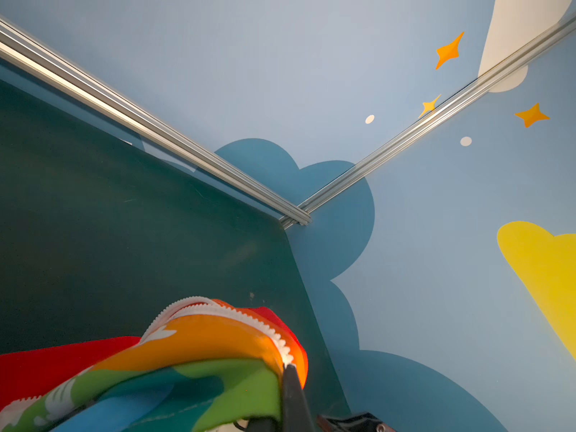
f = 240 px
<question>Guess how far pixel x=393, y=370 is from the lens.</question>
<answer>25.4 inches</answer>
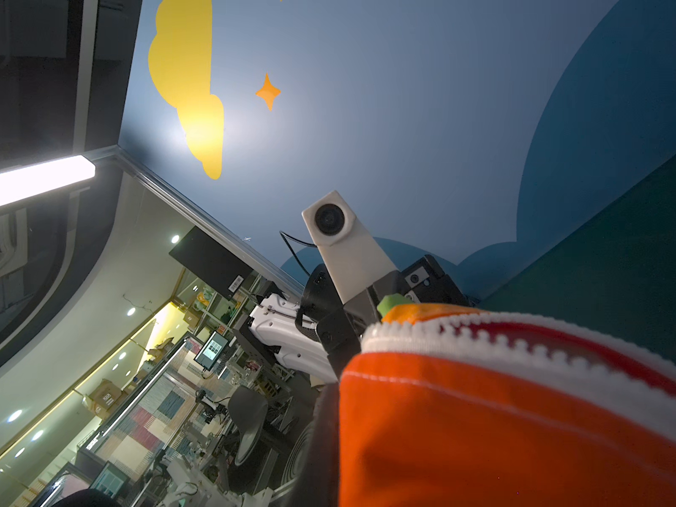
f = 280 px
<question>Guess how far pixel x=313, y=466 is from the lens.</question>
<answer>2.5 inches</answer>
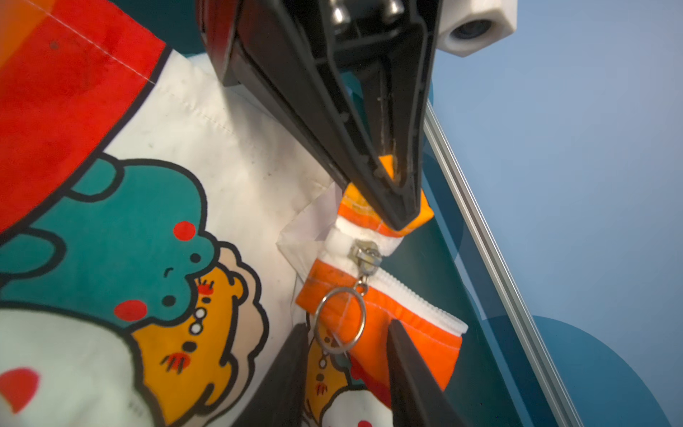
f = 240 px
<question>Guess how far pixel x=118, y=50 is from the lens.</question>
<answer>4.3 inches</answer>
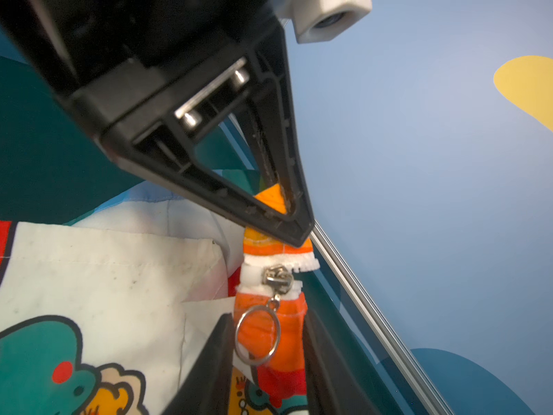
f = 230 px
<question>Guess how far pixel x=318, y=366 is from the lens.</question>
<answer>2.7 inches</answer>
